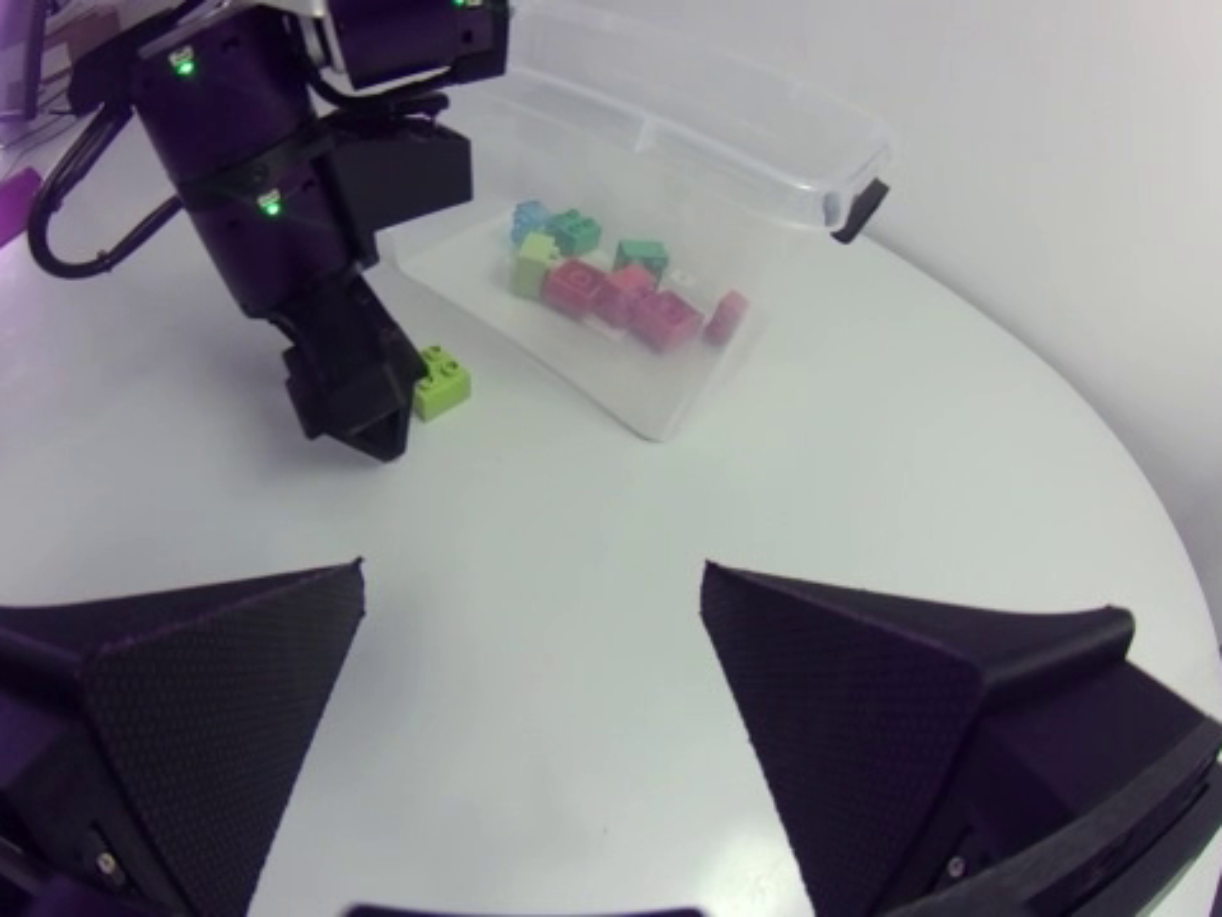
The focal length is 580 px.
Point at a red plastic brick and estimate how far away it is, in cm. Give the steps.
Location: (668, 322)
Opposite edges: (642, 299), (686, 342)
Span in pixels = sqrt((686 - 642)^2 + (342 - 299)^2) = 62 px
Actual span ≈ 2.7 cm
Distance from the camera = focal length * actual span / span in pixels = 580 * 2.7 / 62 = 25.3 cm
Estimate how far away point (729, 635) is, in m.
0.094
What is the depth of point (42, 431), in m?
0.271
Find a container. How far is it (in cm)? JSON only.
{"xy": [632, 128], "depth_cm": 18.6}
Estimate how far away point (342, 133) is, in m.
0.176
